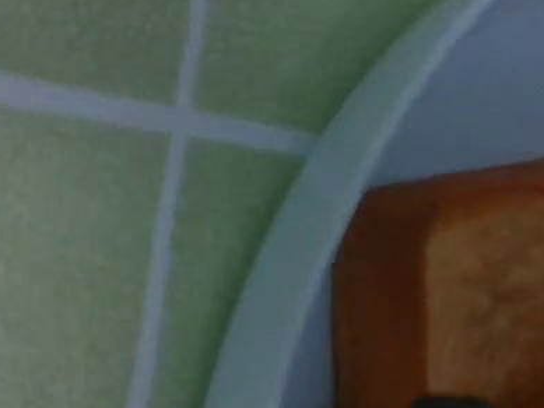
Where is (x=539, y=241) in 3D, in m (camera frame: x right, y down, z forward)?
(0.036, 0.005, 0.167)

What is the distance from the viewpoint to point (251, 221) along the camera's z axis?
0.166 m

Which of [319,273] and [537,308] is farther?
[537,308]

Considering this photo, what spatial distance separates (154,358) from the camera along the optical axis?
0.521 ft

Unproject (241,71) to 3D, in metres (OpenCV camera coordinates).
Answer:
(-0.004, -0.017, 0.163)

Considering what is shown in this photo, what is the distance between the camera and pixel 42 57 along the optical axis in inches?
5.77

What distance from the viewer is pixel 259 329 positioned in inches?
5.99

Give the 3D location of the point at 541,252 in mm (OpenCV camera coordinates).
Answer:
(36, 6, 167)

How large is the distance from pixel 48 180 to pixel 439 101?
5.8 centimetres

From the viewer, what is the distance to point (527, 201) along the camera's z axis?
0.166 meters

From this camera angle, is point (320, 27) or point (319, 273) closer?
point (319, 273)

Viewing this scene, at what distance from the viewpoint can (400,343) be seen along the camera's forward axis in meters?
0.159

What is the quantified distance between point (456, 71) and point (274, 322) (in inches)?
1.98

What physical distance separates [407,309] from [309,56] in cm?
3.8

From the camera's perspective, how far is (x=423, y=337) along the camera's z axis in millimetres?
156

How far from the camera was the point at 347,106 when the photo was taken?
16.8 centimetres

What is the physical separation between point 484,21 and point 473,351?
5.0 cm

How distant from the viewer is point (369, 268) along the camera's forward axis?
0.162 metres

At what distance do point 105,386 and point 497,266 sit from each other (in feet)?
0.170

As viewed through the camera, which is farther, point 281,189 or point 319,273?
point 281,189
